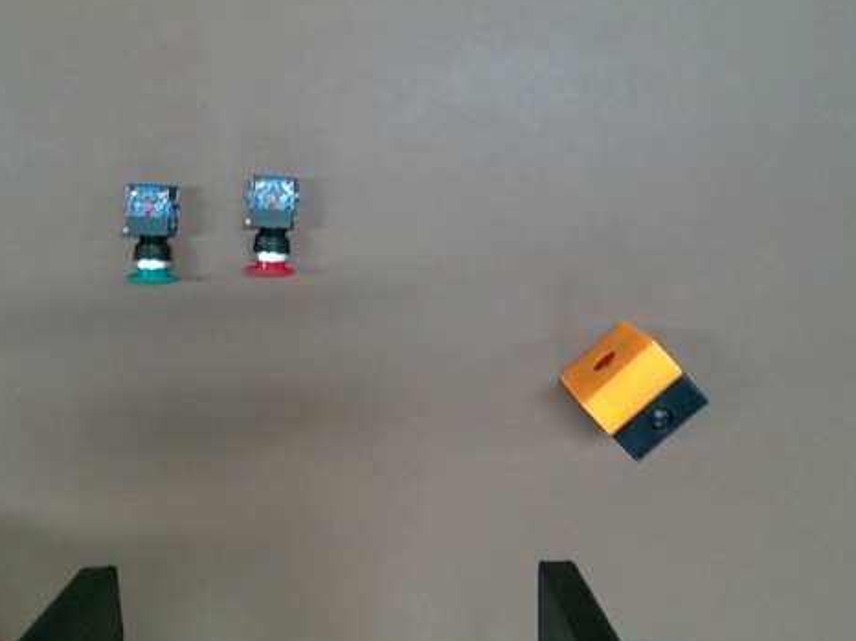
**To grasp the orange block @ (x=627, y=368), what opening width is needed?
A. 1.9 cm
B. 3.7 cm
C. 13.4 cm
D. 7.0 cm**
D

